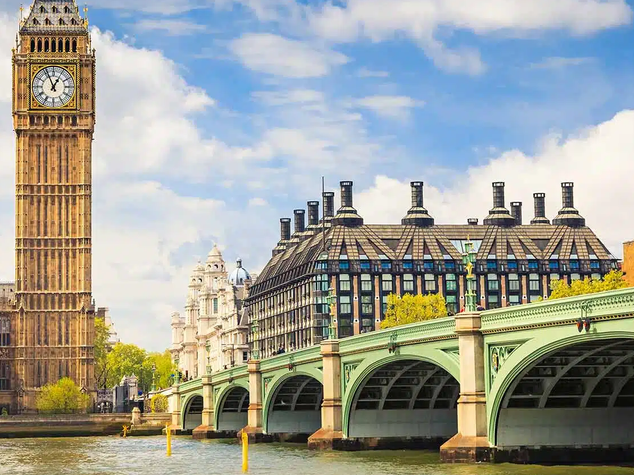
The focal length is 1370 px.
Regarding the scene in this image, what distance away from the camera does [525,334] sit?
52.1 meters

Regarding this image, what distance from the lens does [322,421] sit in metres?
76.4

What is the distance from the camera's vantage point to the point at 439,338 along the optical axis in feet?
195

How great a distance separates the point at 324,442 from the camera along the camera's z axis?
244ft

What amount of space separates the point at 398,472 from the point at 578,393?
8211 millimetres

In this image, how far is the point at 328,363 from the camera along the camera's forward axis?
73.9 m

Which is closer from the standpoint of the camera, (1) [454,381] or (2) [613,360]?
(2) [613,360]

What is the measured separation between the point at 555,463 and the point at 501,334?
22.8 feet

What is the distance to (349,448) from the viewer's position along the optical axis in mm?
73557

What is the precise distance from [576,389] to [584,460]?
126 inches

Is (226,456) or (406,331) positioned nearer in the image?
(406,331)

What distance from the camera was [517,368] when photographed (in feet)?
174

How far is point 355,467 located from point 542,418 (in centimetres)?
879

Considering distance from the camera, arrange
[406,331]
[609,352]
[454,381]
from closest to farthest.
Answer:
[609,352], [406,331], [454,381]

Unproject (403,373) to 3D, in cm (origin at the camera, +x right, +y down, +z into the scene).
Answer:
(446, 702, 7059)

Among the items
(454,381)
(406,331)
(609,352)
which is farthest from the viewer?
(454,381)

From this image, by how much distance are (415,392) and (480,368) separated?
1905 centimetres

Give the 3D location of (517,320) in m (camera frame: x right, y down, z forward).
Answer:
(7.65, 3.18, 52.74)

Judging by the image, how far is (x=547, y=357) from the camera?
53255mm

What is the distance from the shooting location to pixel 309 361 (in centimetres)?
7863

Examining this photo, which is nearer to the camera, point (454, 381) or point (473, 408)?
point (473, 408)

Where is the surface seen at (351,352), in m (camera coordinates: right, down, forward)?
(1.76, 5.95, 70.98)

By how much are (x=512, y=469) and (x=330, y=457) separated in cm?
1627
